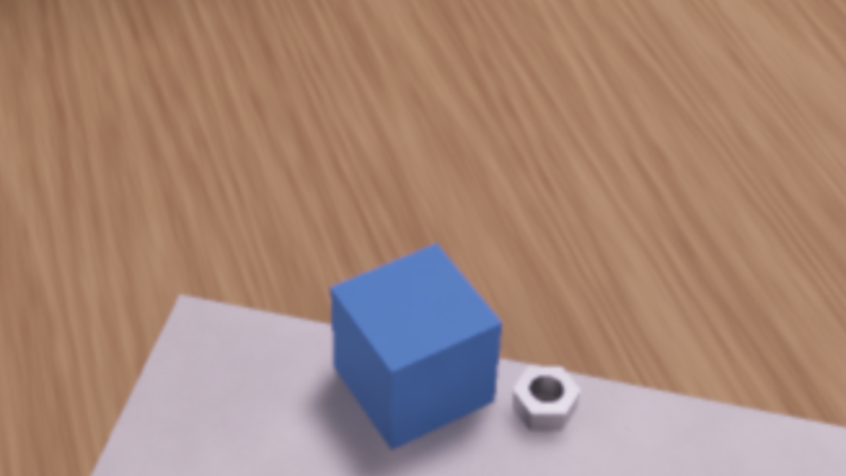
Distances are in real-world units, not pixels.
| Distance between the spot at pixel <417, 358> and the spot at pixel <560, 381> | 0.050 meters |
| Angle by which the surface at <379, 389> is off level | 90 deg |
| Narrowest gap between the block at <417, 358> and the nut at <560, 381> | 0.005 meters |
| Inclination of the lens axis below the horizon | 46 deg |
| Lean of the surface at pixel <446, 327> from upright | 90 deg |
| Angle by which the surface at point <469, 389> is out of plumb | 0 deg |
